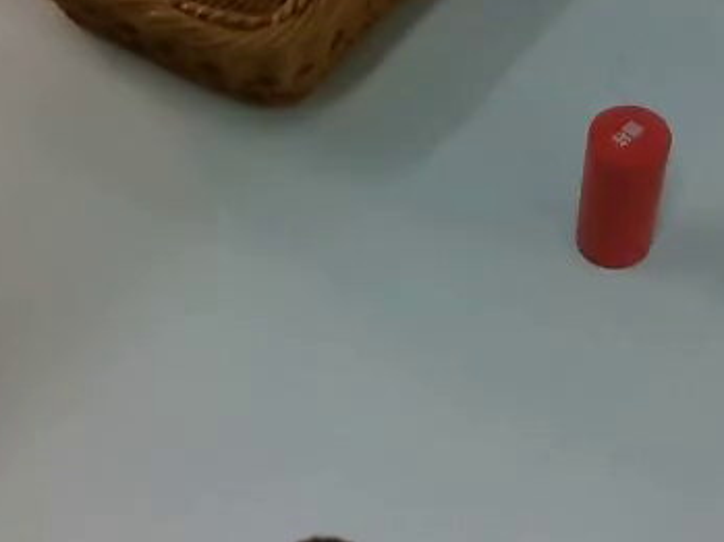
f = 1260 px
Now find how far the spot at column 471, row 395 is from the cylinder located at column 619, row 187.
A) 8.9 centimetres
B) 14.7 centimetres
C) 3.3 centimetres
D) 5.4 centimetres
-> A
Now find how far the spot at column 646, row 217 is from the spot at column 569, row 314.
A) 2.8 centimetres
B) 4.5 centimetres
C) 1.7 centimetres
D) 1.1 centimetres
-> B
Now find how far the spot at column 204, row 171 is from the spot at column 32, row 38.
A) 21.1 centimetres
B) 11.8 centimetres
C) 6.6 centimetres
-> B
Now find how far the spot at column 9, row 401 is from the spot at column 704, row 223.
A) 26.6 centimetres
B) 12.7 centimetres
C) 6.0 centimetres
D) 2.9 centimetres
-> A
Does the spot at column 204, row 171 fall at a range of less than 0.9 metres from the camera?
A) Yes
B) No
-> A
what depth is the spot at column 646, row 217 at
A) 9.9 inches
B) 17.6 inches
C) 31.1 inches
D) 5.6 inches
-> B
